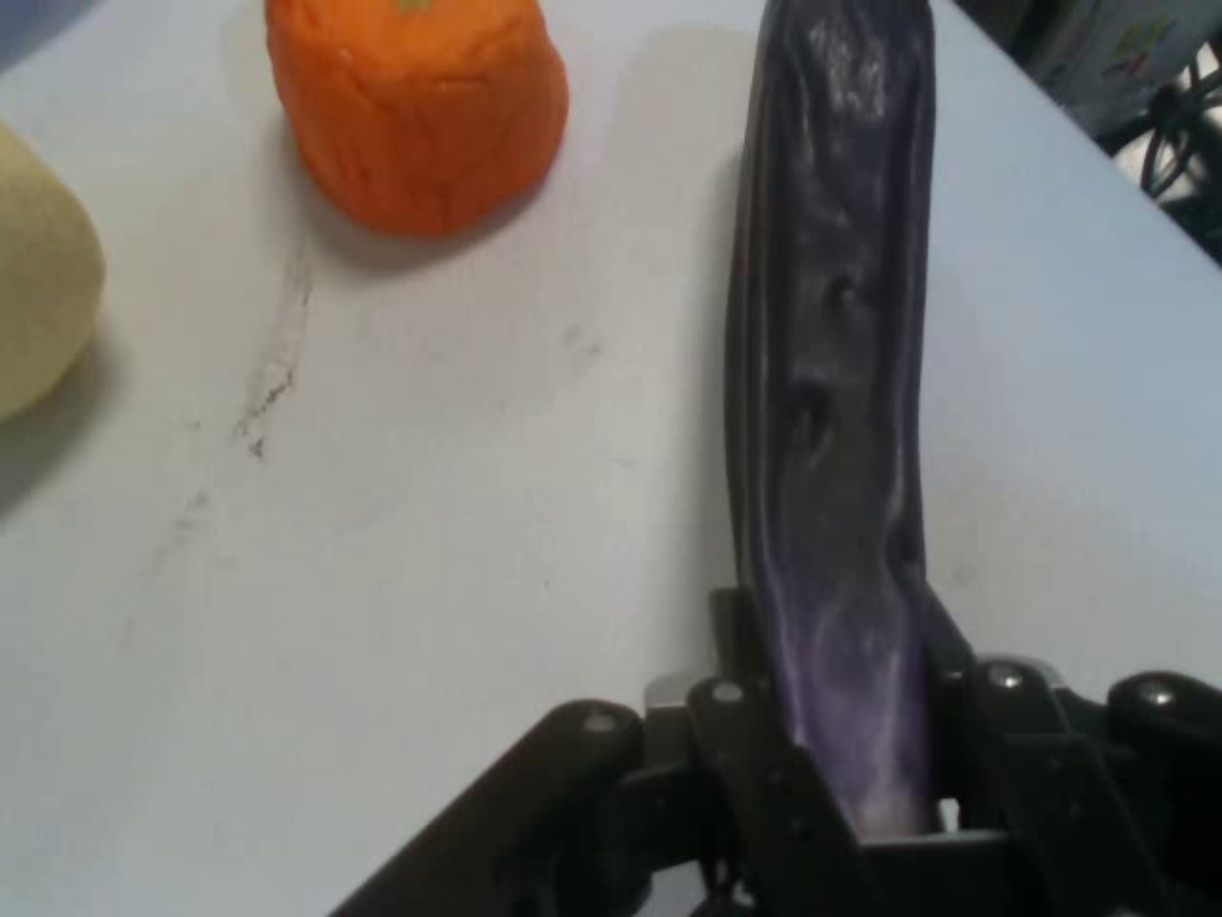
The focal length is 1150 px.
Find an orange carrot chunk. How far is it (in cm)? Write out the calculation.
Pixel: (417, 106)
Edge pixels: (289, 119), (566, 119)
Size in pixels = 566 − 289 = 277 px
Actual size ≈ 6.1 cm
Distance from the camera = focal length × actual size ÷ size in pixels = 1150 × 6.1 ÷ 277 = 25.3 cm
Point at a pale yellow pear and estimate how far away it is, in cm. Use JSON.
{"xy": [29, 287], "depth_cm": 20.8}
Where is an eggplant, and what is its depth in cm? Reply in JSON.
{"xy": [841, 440], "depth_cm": 17.4}
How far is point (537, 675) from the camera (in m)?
0.235
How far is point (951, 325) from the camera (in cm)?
26.7
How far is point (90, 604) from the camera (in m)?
0.234
